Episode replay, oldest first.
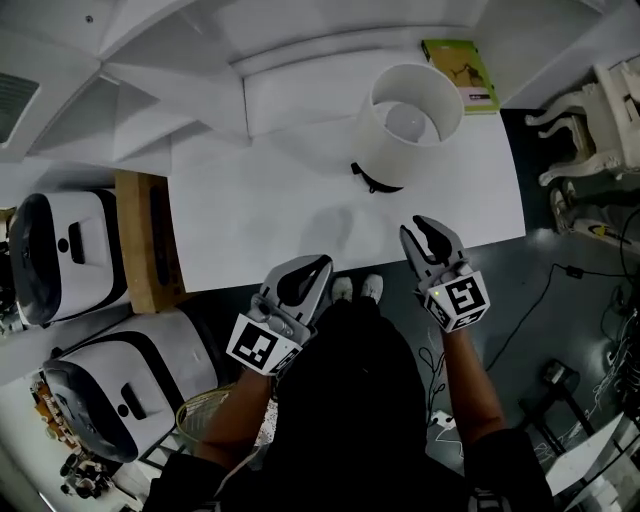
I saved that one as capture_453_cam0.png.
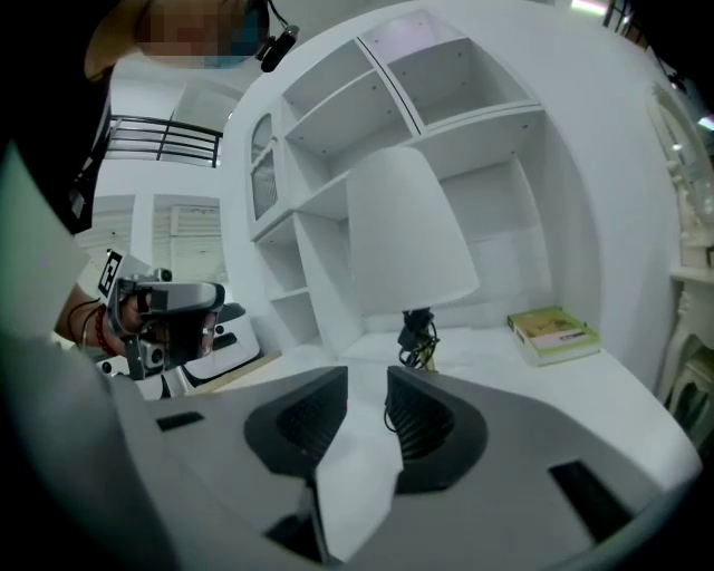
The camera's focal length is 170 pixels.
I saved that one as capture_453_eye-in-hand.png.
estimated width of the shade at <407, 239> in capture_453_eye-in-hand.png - 113mm
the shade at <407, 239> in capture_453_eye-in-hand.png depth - 146mm
